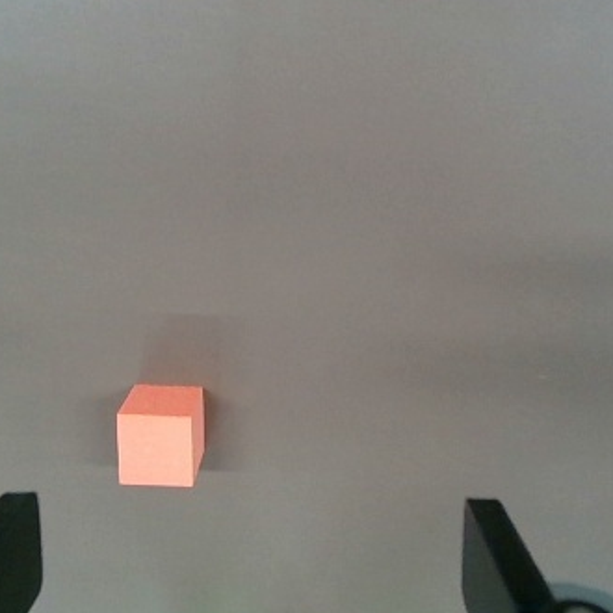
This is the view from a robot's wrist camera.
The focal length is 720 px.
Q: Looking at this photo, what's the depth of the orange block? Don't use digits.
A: Fifty-seven centimetres.
